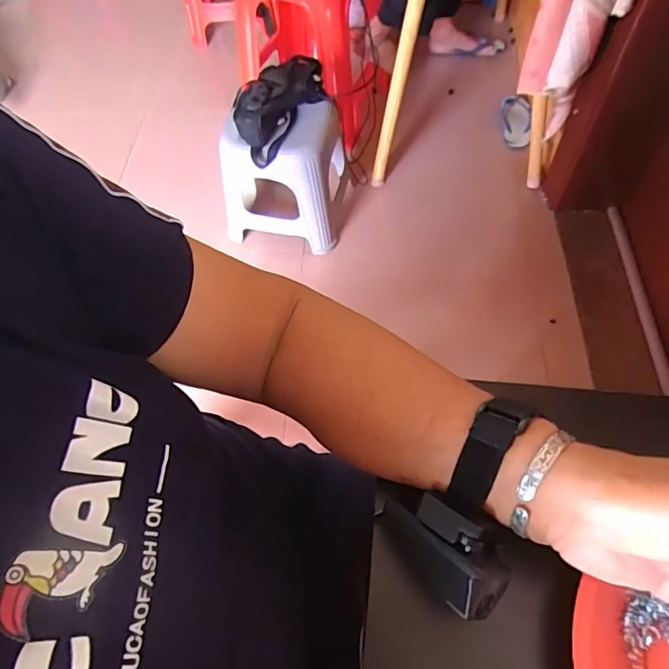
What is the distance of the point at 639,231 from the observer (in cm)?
128.6

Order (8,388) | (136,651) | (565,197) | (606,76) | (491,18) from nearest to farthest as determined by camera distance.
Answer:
(8,388)
(136,651)
(606,76)
(565,197)
(491,18)

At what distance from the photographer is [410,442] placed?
0.277 meters

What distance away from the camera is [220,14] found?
1800 millimetres

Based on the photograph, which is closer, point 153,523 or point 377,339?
point 153,523

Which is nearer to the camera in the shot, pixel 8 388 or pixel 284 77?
pixel 8 388

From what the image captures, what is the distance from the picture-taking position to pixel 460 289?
142.0 centimetres

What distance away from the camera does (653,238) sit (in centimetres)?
123.8

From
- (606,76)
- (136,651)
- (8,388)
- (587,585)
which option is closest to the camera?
(8,388)

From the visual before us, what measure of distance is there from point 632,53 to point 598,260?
521 millimetres

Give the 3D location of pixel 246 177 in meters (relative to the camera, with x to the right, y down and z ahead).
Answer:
(-0.239, -0.427, 1.363)

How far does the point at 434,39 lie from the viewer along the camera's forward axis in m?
1.838

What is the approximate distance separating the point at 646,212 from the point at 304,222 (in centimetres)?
87.2

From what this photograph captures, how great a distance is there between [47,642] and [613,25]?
1300 mm

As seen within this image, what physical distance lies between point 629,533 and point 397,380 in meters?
0.136

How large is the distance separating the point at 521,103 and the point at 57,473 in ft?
5.840

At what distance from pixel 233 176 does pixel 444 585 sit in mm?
1306

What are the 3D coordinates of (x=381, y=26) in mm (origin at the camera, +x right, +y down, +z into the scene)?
(142, -926, 1504)

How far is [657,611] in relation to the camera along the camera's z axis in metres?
0.277

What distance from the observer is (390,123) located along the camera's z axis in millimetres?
1362

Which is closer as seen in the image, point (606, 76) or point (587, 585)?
point (587, 585)

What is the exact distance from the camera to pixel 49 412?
210 mm

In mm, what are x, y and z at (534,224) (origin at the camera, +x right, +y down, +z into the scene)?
(575, -316, 1442)
